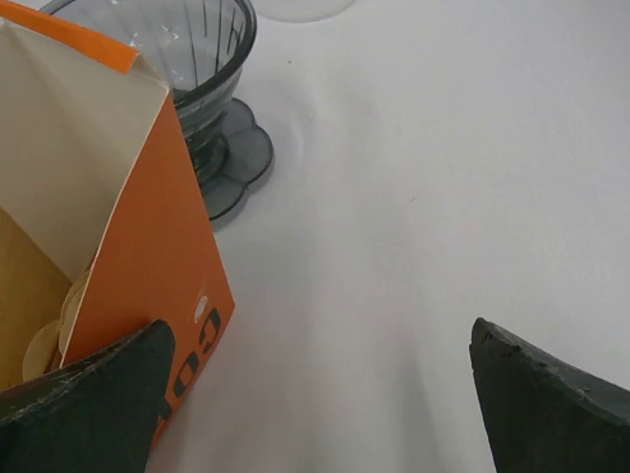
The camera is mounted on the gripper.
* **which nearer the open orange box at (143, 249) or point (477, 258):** The open orange box at (143, 249)
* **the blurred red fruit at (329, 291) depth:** Not found
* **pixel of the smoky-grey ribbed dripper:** (169, 19)
